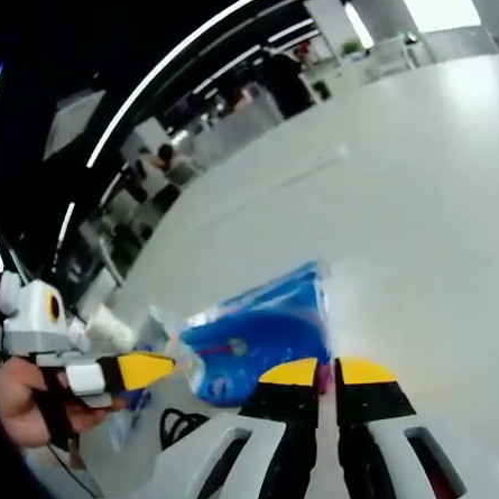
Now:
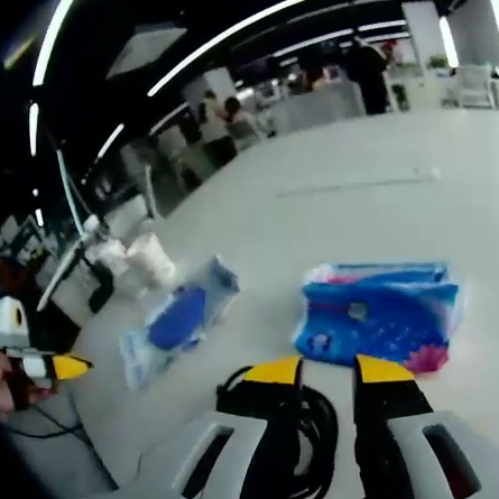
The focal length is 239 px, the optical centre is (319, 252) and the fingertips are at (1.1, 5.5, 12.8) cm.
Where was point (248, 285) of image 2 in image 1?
[178, 331]
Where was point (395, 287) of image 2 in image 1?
[260, 309]
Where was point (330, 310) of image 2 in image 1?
[217, 351]
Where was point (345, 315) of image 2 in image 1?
[231, 353]
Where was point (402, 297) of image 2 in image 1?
[270, 317]
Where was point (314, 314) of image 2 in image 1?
[210, 356]
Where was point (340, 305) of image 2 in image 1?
[223, 344]
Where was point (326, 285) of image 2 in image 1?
[204, 328]
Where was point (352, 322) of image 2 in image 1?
[238, 358]
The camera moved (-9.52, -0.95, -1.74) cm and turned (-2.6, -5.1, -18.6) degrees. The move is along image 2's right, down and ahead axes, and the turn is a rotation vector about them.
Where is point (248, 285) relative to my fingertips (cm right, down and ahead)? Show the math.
In image 1: (178, 331)
Lens distortion: too large to triangulate
Depth by eye ≈ 28.7 cm
Right of the camera ≈ -8.9 cm
Down from the camera ≈ 4.1 cm
From the fingertips = (right, down, depth) - fingertips = (-8.9, 4.1, 28.7) - (1.1, 5.5, 12.8) = (-10.0, -1.4, 15.9) cm
Would closing now pinch that exact spot? no
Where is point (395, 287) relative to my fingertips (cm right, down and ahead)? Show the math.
In image 1: (260, 309)
Lens distortion: small
With the camera's turn undone = (260, 309) rotated by (2.6, 5.1, 18.6) degrees = (269, 279)
Parallax in x = 269 - 395 = -126 px
Pixels from centre = 269 - 319 = -50 px
Depth = (focal length × move right - pixels from centre × move ahead) / parallax = (239 × (-9.52) - (-50) × (-1.74)) / (-126) = (-2275.28 - 87) / (-126) = -2362.28 / (-126) = 18.7 cm
Right of the camera ≈ 6.3 cm
Down from the camera ≈ 2.9 cm
From the fingertips = (right, down, depth) - fingertips = (6.3, 2.9, 18.7) - (1.1, 5.5, 12.8) = (5.2, -2.6, 5.9) cm
Would closing now pinch that exact spot? no
